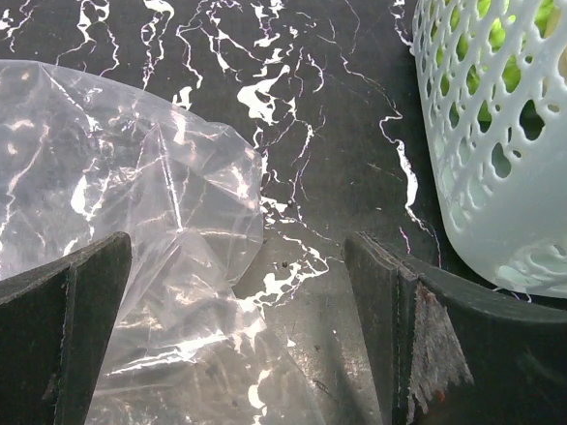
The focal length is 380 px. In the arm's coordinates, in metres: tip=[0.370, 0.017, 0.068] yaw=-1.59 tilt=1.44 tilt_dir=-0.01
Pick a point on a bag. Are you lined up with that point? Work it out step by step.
Bag: pixel (96, 183)
Where the gripper would land, going straight down: (245, 287)
Offset right in the image ≈ -0.090 m
Offset up in the image ≈ 0.064 m
Image right, in the arm's axes = (cos(yaw), sin(yaw)) = (cos(-1.59), sin(-1.59)) = (-0.019, -1.000)
Image up, in the arm's axes = (-sin(yaw), cos(yaw)) = (1.000, -0.019)
Move = offset right × image right + offset up × image up = -0.090 × (-0.019, -1.000) + 0.064 × (1.000, -0.019) = (0.066, 0.089) m
New position = tip + move = (0.370, 0.017) + (0.066, 0.089) = (0.436, 0.106) m
Length of the move = √(0.066² + 0.089²) = 0.111 m
Lined up (within 0.02 m)? 0.111 ≥ 0.02, so no
